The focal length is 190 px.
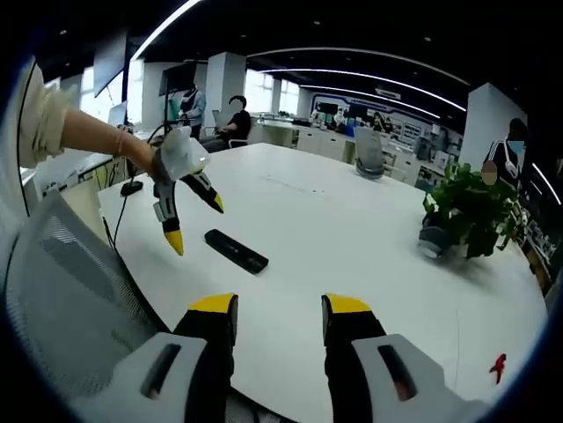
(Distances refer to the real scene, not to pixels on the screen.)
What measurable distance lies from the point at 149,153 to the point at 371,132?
175.7cm

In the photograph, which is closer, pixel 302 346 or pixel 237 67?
pixel 302 346

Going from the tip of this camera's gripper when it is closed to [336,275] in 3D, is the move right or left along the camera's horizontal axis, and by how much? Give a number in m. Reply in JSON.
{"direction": "right", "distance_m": 0.098}

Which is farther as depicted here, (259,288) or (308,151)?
(308,151)

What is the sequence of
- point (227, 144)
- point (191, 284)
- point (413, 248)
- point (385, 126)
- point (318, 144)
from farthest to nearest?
1. point (385, 126)
2. point (318, 144)
3. point (227, 144)
4. point (413, 248)
5. point (191, 284)

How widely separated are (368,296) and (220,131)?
2.393 meters

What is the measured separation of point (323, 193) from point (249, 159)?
1.560ft

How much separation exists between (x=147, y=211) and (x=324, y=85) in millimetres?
6539

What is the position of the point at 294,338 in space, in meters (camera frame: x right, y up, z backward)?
(0.020, -0.183, -0.220)

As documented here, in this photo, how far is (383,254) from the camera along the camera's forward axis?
0.393 meters

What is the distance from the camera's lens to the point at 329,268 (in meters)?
0.350

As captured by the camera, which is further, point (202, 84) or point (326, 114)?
point (326, 114)

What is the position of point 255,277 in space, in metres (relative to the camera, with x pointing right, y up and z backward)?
(-0.044, -0.118, -0.317)

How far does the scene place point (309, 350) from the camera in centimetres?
20.4

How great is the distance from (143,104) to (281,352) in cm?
507.4

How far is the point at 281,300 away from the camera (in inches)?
11.03

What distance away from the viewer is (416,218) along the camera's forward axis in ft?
1.854

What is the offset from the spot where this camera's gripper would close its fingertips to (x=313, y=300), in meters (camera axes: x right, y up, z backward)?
(0.045, -0.094, -0.153)

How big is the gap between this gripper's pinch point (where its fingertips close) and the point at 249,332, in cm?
16.1

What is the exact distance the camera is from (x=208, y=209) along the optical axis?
19.42 inches

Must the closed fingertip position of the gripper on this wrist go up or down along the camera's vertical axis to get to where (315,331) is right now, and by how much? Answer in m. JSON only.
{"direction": "down", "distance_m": 0.124}

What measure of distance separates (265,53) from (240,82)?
100.7cm

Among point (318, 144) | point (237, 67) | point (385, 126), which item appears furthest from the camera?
point (385, 126)

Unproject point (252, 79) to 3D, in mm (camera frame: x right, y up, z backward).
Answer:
(-831, 3890, -4446)

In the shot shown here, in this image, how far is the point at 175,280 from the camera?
278 millimetres

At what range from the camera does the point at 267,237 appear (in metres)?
0.417

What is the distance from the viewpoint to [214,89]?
11.657ft
